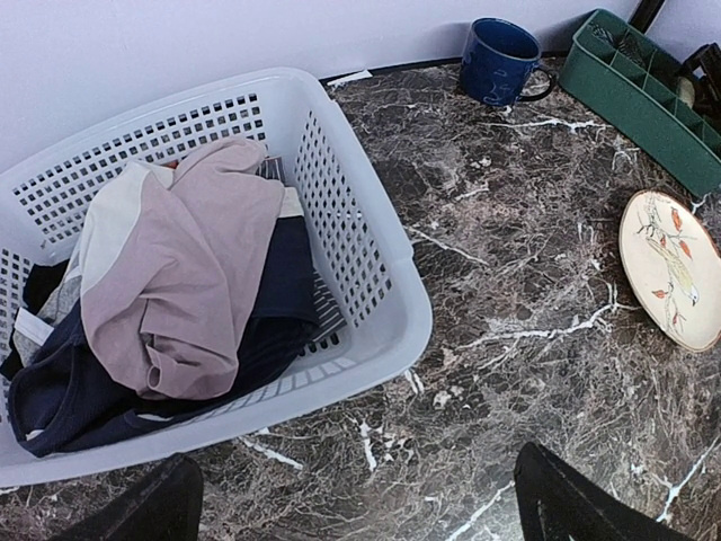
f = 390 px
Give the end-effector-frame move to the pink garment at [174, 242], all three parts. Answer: 4.9 inches left, then 0.2 inches up, then 6.7 inches forward
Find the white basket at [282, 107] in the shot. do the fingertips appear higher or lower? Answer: lower
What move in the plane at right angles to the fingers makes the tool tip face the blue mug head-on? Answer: 6.4 inches right, then 6.3 inches up
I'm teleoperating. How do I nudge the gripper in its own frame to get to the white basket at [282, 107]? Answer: 2.5 inches left, then 3.6 inches up, then 11.0 inches forward
